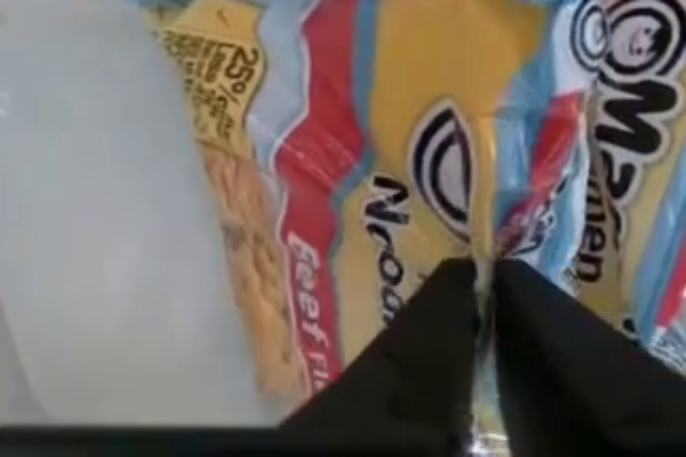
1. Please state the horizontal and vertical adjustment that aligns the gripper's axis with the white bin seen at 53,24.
left: 10.8 centimeters, up: 2.9 centimeters
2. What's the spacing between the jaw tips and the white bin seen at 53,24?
14.1 centimeters
